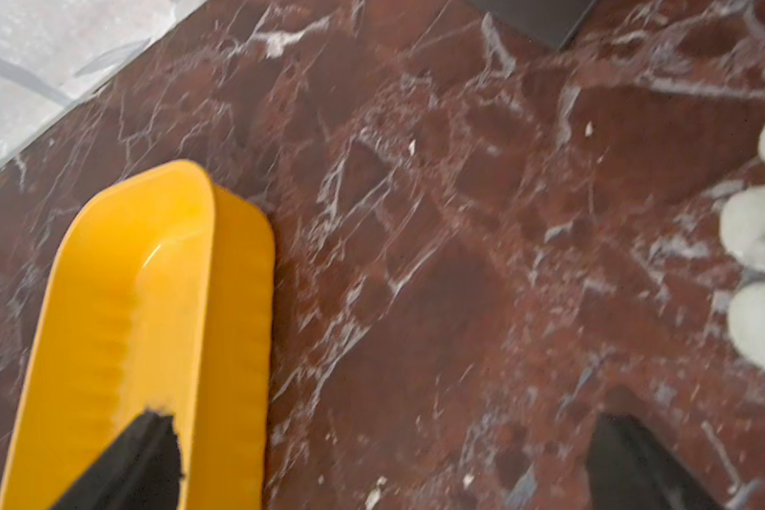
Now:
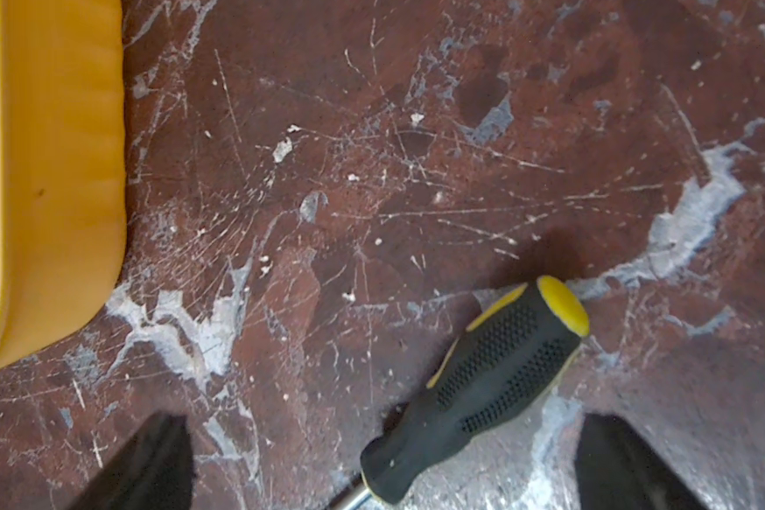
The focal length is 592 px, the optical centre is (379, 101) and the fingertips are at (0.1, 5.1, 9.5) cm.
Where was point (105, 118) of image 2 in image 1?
[251, 464]
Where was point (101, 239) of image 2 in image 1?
out of view
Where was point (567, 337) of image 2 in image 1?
out of view
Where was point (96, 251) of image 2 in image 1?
out of view
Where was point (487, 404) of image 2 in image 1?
out of view
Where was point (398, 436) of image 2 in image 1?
out of view
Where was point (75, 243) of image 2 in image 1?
out of view
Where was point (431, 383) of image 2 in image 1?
out of view
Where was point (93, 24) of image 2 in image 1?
[250, 390]
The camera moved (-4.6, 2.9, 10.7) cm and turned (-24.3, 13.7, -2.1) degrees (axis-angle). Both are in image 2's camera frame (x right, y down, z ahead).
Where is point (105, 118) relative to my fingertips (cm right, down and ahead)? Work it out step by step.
In image 1: (251, 464)
Lens distortion: small, but non-square pixels can throw off triangulation
Estimated depth ≈ 22.3 cm
Right of the camera = (x - centre x) * depth / focal length = (105 - 379) * 22.3 / 592 = -10.3 cm
Down from the camera = (y - centre y) * depth / focal length = (118 - 101) * 22.3 / 592 = 0.6 cm
Offset = (right, down, depth) - fingertips = (-10.3, 0.6, 22.3) - (0.1, 5.1, 9.5) = (-10.4, -4.5, 12.8) cm
Would closing now pinch that exact spot? no
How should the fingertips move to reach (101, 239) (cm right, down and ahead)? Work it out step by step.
In image 1: out of view, so can't triangulate
Estimated depth ≈ 21.7 cm
Right of the camera ≈ -10.2 cm
Down from the camera ≈ 4.7 cm
Offset = (right, down, depth) - fingertips = (-10.2, 4.7, 21.7) - (0.1, 5.1, 9.5) = (-10.3, -0.4, 12.2) cm
Would closing now pinch that exact spot? no
